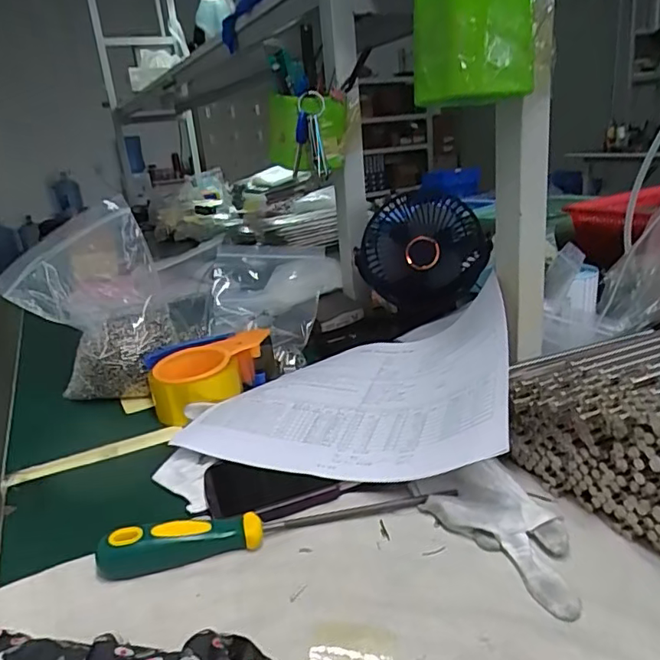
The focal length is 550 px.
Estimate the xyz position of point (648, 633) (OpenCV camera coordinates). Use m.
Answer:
(0.172, 0.164, 0.297)

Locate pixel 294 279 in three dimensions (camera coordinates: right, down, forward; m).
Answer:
(-0.048, -0.069, 0.746)

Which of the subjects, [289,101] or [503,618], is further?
[289,101]

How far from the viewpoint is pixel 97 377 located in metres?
0.600

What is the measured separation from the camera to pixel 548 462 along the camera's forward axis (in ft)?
1.361

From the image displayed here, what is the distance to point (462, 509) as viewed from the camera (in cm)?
38.1

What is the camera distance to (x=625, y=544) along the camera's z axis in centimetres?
36.0

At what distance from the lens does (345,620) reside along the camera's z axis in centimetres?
32.0

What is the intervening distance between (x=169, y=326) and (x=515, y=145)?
0.414 metres

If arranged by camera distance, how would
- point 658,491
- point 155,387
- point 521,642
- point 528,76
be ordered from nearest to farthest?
1. point 521,642
2. point 658,491
3. point 528,76
4. point 155,387

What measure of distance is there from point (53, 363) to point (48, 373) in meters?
0.018

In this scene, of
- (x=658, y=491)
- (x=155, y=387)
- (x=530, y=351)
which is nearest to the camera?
(x=658, y=491)

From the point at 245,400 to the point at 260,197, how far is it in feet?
4.713

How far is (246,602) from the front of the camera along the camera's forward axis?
33.5cm

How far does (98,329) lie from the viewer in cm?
64.2

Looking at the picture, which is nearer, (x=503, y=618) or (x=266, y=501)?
(x=503, y=618)

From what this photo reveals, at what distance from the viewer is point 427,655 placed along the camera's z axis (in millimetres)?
297

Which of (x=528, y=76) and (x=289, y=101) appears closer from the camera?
(x=528, y=76)

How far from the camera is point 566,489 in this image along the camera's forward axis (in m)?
0.407

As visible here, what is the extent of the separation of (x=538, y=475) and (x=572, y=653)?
150mm

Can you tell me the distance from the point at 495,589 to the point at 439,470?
8.0 centimetres

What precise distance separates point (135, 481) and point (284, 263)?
352mm

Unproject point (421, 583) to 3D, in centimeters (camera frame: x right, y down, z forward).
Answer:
(5.7, 15.7, 34.2)
